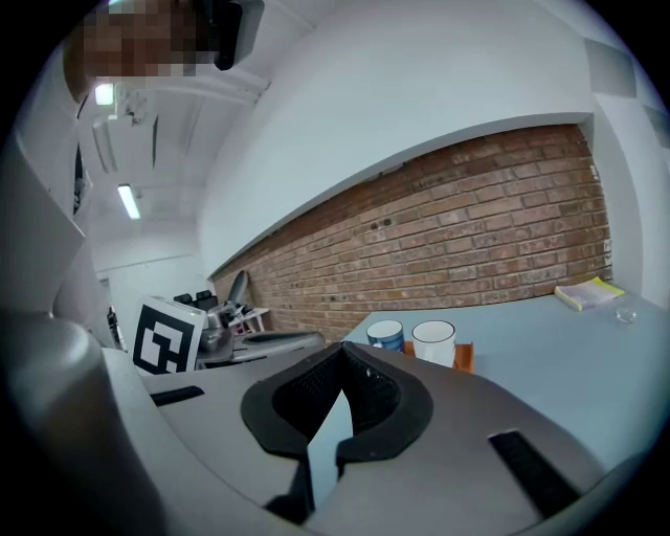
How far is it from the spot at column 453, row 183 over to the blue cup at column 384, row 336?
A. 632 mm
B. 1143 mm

A

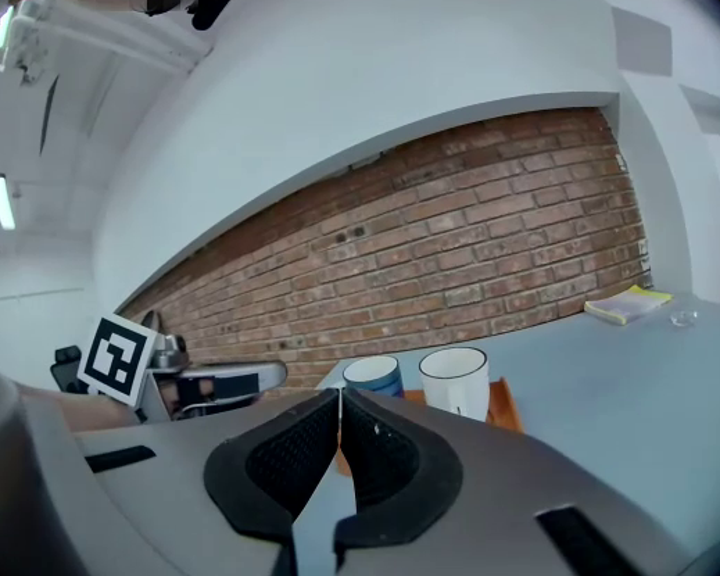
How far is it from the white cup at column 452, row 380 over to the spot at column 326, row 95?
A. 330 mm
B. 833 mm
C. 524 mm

B

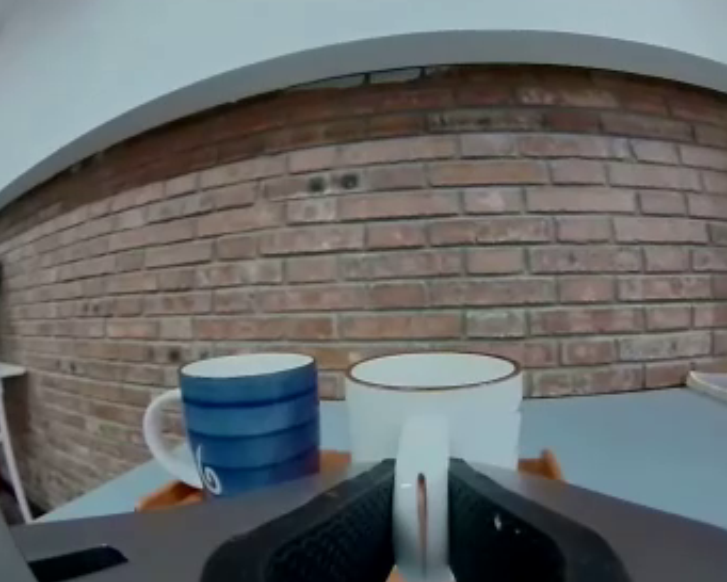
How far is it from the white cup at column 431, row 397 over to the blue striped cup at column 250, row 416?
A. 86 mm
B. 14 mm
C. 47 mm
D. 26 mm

A

